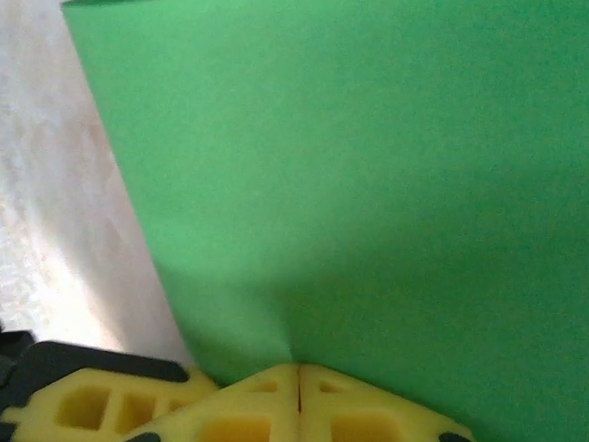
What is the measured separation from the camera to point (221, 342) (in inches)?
4.47

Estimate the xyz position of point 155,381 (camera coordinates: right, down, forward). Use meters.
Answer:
(-0.034, 0.040, 0.108)

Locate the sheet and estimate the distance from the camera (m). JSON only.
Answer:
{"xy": [406, 173], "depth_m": 0.068}

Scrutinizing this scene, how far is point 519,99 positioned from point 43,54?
186 mm

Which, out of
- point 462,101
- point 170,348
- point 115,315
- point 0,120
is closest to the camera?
point 462,101

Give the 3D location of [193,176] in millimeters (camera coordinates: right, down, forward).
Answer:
(-24, -11, 104)

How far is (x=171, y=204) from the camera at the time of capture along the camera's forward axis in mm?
115

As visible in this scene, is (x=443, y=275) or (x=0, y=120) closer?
(x=443, y=275)

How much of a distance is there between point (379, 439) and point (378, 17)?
6.7 cm

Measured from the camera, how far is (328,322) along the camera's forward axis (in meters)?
0.09

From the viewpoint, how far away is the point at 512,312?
66 millimetres

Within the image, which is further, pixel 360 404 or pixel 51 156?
pixel 51 156

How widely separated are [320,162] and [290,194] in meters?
0.01

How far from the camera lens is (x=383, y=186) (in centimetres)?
7.1

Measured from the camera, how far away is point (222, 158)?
95 millimetres

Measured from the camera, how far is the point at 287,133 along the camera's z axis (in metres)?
0.08

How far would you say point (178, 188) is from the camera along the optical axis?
111mm

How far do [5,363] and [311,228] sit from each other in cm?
7.9
